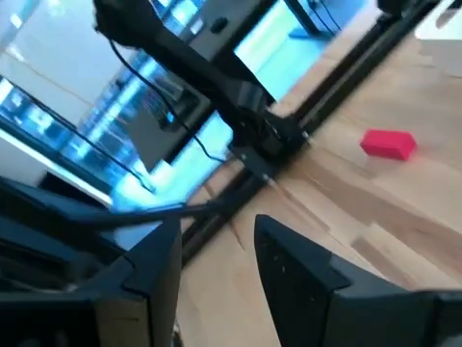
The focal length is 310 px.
the red block left-right relation to gripper = right
the red block approach depth from the fingertips = 33 cm
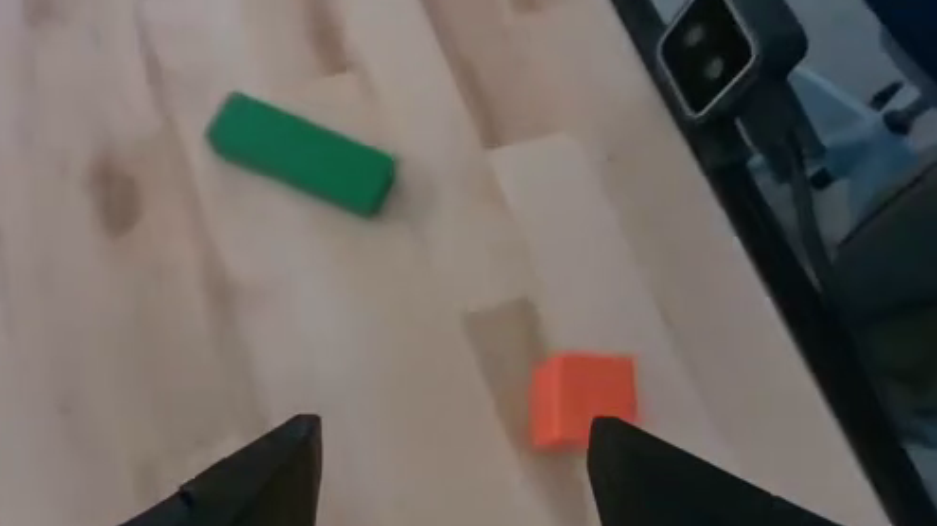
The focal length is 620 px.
the small orange-red cube left-right relation to gripper = right
the small orange-red cube approach depth from the fingertips = 10 cm
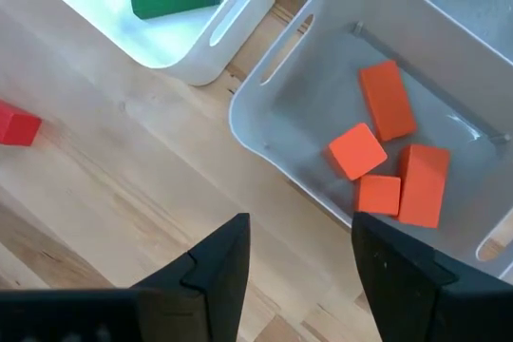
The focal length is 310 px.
the red-orange cube near [378, 188] left-right relation to gripper = right
the red-orange cube near [378, 188] approach depth from the fingertips = 12 cm
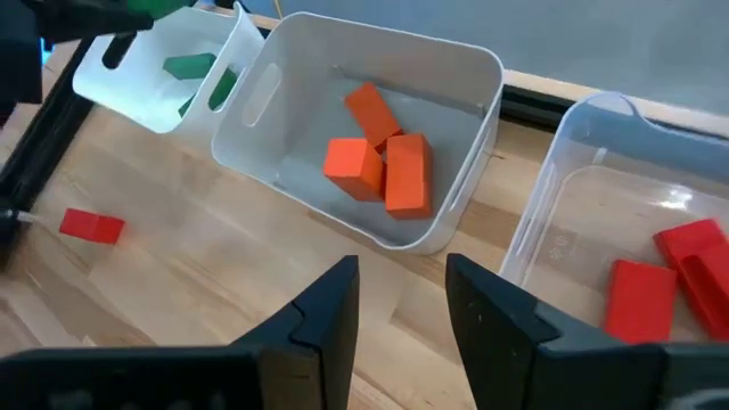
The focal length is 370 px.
the red bar block near [695, 237] left-right relation to gripper = right
the red bar block near [695, 237] approach depth from the fingertips = 10 cm
